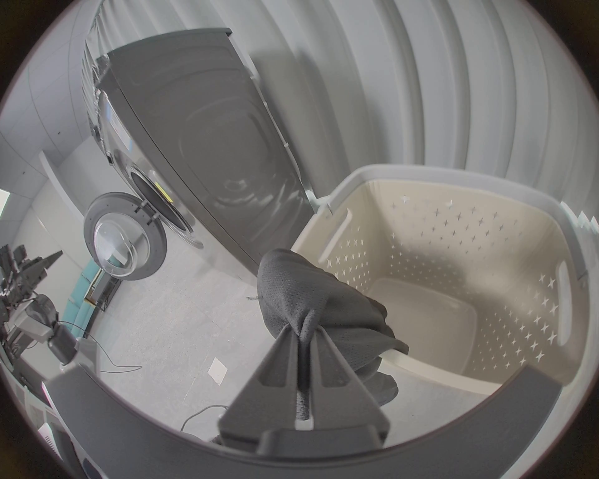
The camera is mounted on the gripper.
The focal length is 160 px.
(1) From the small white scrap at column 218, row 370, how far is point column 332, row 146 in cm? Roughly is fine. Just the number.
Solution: 102
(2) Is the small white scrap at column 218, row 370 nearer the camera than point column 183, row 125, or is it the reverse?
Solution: point column 183, row 125
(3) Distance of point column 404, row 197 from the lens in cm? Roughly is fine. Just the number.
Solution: 26
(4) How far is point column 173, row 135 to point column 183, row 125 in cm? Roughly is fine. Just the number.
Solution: 3
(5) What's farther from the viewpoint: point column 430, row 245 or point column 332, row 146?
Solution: point column 332, row 146
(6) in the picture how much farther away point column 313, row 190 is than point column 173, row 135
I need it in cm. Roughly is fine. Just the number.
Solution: 58
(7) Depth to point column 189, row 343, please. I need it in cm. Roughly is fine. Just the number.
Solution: 58
